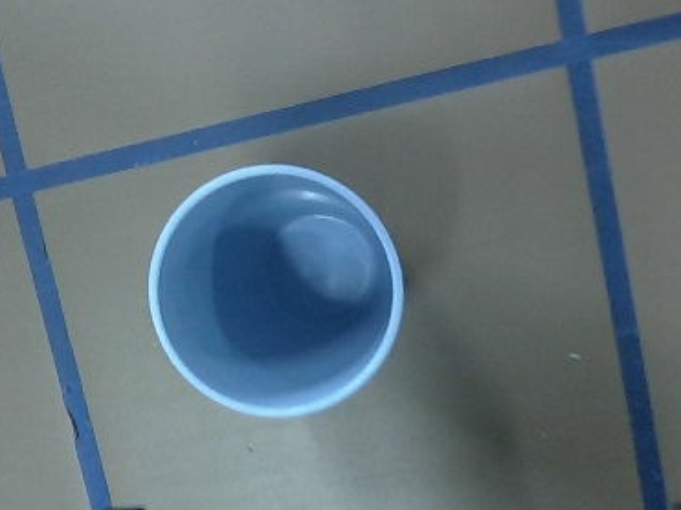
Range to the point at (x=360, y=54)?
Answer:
It's 356 millimetres away.
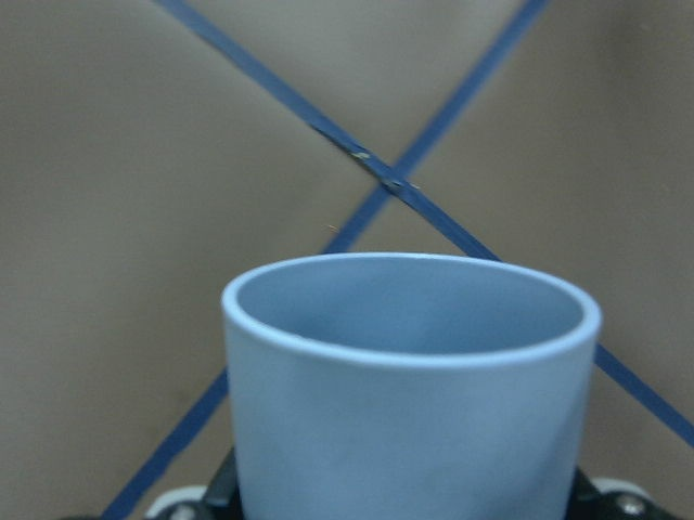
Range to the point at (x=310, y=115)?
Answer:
It's 260 millimetres away.
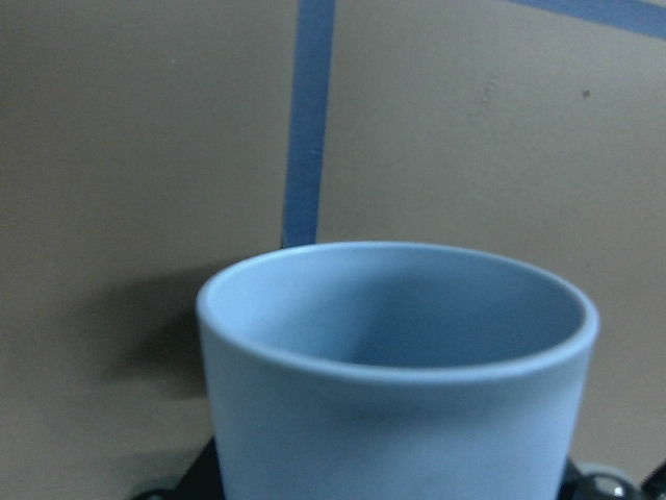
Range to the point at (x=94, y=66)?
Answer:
It's 115 millimetres away.
